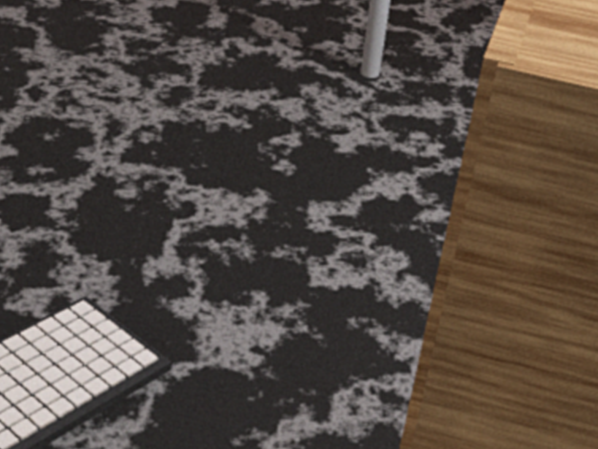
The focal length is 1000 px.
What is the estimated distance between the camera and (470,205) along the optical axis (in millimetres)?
384

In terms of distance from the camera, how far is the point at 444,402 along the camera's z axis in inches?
17.41

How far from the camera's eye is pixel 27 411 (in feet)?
2.90

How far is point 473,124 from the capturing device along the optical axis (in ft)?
1.21

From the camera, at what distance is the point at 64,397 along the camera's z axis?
0.91 meters

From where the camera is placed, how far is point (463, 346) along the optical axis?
42.2cm

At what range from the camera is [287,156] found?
4.265 ft
